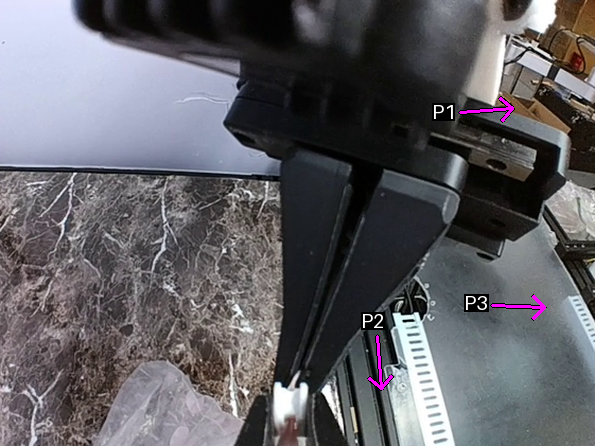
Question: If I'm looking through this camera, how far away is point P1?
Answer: Its depth is about 2692 millimetres.

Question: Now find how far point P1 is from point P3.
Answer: ~2873 millimetres

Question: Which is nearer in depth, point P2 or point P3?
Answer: Point P2, by the look of it.

